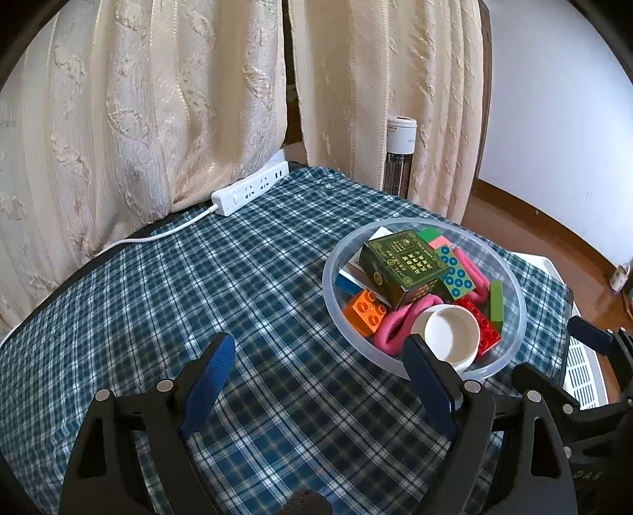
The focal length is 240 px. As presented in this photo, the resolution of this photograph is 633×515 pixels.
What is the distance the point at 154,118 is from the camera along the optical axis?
271mm

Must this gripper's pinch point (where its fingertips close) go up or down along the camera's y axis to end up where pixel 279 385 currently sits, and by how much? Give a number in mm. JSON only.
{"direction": "down", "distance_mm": 66}

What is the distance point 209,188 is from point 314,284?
281mm

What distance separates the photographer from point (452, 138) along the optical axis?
0.935 meters

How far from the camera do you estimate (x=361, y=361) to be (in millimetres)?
202

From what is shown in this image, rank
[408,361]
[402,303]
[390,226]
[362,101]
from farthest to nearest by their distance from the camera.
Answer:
1. [362,101]
2. [390,226]
3. [402,303]
4. [408,361]

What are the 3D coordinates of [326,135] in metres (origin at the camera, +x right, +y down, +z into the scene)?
(0.025, -0.343, 0.564)

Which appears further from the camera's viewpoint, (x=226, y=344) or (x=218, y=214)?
(x=218, y=214)

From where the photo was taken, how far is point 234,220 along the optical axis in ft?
1.299

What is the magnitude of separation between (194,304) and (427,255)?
262 mm

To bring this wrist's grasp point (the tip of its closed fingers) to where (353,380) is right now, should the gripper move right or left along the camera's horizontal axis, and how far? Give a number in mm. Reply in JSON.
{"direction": "right", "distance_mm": 31}

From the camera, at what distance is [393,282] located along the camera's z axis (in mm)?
202

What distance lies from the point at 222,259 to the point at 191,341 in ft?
0.434

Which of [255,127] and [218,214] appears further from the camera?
[218,214]

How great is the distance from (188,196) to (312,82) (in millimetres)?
394

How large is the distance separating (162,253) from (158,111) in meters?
0.243

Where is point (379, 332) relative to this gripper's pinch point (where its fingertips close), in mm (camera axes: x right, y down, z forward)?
(55, 21, 72)

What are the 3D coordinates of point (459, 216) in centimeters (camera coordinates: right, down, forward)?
(92.2, -33.1, 135.3)

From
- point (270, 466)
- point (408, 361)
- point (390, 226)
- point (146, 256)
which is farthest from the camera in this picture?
point (146, 256)

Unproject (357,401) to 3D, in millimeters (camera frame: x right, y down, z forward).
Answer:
(32, 108, 174)

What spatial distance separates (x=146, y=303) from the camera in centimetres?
26.4

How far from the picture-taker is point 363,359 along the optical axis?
20.3cm

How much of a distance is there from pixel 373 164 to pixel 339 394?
1.795 feet

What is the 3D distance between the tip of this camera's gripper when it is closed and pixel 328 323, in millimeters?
107

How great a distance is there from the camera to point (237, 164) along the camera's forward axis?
1.225 feet

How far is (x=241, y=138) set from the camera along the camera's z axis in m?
0.354

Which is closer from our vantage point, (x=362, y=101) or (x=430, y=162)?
(x=362, y=101)
